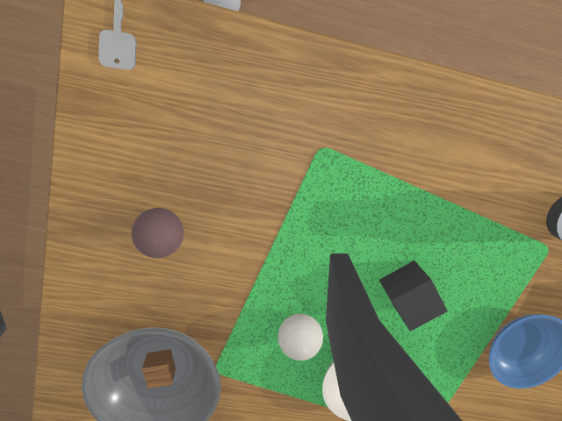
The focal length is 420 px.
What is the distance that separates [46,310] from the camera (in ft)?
1.300

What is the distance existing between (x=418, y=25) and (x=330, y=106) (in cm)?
96.4

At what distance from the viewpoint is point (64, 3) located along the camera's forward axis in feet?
1.044

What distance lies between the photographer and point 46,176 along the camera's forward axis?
120.1 cm

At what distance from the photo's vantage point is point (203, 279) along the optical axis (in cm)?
40.0

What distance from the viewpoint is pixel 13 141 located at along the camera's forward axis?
116.3 centimetres

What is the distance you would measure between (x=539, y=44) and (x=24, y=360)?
1.851 m

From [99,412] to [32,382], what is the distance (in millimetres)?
1269

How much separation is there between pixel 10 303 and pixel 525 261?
55.93 inches

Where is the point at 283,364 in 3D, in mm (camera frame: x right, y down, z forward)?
(2, 159, 437)

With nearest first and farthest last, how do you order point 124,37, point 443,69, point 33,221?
point 124,37
point 443,69
point 33,221

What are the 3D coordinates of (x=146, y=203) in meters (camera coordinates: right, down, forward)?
(-0.118, -0.006, 0.372)

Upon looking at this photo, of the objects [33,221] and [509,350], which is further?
[33,221]

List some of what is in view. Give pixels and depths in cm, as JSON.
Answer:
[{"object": "cube", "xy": [413, 296], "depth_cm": 37.9}, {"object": "key", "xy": [118, 44], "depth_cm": 32.7}, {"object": "ball", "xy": [157, 232], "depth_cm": 33.9}, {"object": "bowl", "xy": [128, 391], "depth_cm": 41.8}]

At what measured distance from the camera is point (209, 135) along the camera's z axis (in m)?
0.358

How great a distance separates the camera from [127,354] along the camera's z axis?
16.22 inches

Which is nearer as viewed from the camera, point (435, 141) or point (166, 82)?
point (166, 82)

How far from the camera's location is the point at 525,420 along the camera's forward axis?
0.493m
